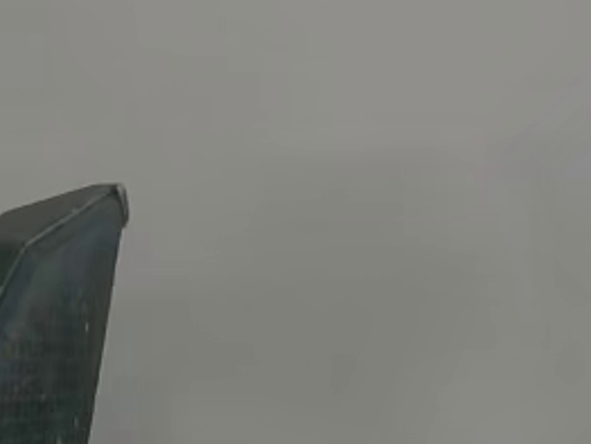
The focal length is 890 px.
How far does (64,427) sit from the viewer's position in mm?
82

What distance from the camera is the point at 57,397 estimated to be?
0.080 meters

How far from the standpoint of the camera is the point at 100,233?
0.309 feet

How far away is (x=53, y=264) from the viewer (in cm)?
8.0

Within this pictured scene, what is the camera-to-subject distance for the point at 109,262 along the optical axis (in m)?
0.099
